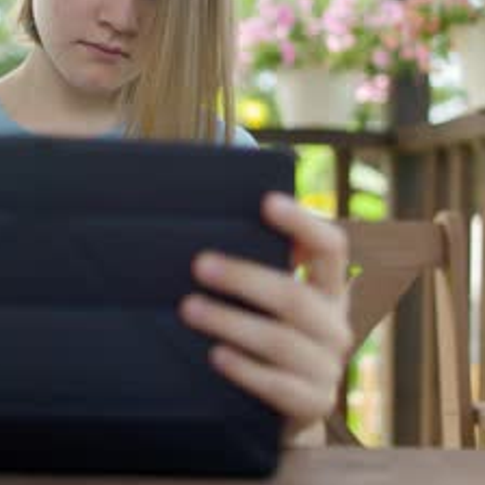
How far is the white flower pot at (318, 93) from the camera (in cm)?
240.8
